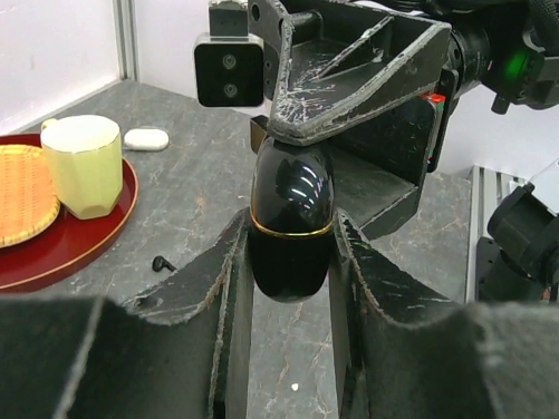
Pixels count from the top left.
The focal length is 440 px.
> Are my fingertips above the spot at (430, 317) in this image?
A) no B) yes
B
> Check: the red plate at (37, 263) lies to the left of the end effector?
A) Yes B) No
A
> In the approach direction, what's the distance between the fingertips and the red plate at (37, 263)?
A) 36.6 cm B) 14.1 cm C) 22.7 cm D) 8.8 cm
B
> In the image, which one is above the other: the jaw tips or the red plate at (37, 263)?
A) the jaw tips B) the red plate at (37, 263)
A
